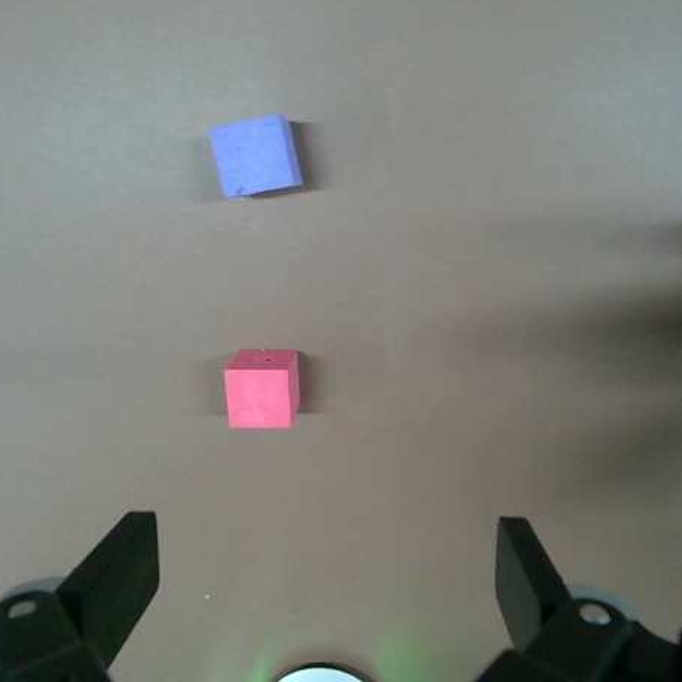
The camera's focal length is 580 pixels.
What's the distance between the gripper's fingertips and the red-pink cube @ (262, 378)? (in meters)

0.381 m

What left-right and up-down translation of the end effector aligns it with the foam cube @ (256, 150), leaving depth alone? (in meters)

Left: 0.080 m / up: 0.185 m

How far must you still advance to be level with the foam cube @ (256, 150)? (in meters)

0.333 m

